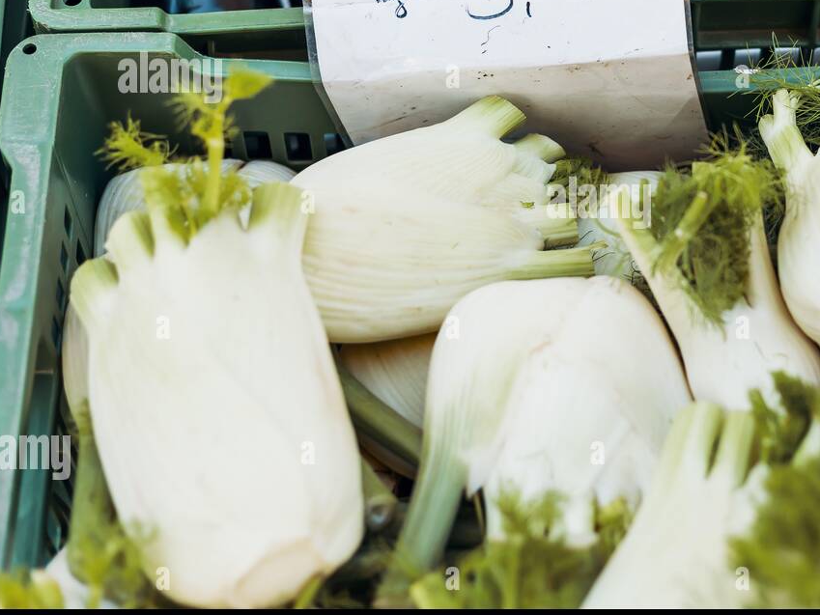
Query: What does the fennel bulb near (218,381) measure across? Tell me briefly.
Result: It's about 8.4 centimeters across.
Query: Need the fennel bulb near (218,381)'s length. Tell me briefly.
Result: Best guess, 17.5 centimeters.
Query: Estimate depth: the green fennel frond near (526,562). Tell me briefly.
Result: 55.5 centimeters from the camera.
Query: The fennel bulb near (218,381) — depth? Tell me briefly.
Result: 57.7 centimeters from the camera.
